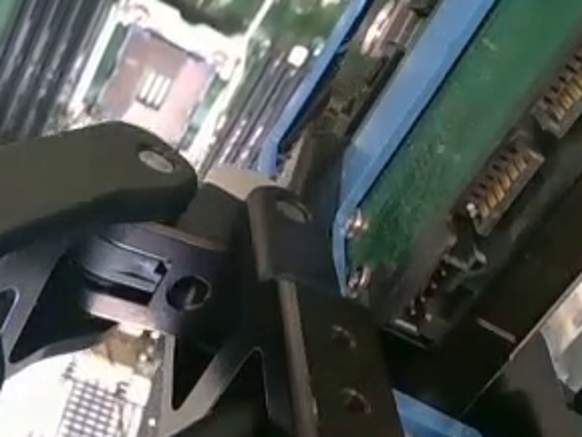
- est. distance the point at (309, 196) to the point at (262, 208) (inches): 0.7
- the point at (309, 196) depth (from camera) (inches): 5.0
- the point at (164, 19) camera distance (inches): 17.0
- the point at (514, 45) z-depth (inches): 4.0
- the point at (204, 244) vs the point at (313, 13) closest: point at (204, 244)
- depth reading for the point at (35, 303) (inches): 3.7
- distance from the point at (164, 19) to the point at (313, 13) (inches): 3.1
- the point at (262, 208) range from camera (inches): 4.4
